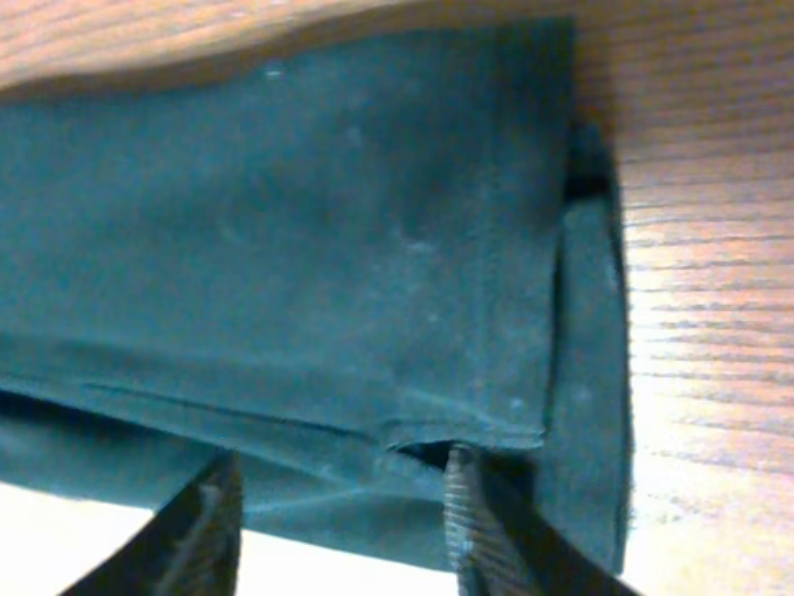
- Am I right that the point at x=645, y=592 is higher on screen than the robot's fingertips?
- No.
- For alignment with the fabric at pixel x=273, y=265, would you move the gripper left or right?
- Left!
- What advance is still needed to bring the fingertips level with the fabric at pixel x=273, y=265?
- The fabric at pixel x=273, y=265 is 86 millimetres ahead.
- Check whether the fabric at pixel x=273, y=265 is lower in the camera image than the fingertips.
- No.
